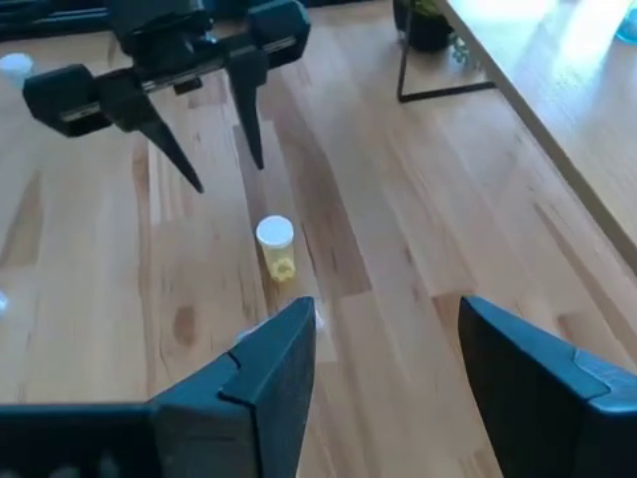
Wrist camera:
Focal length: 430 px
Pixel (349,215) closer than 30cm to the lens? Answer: nope
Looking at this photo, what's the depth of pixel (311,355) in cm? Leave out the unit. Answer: 9.4
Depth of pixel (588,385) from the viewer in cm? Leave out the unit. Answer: 6.0
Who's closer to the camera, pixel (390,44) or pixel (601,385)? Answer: pixel (601,385)
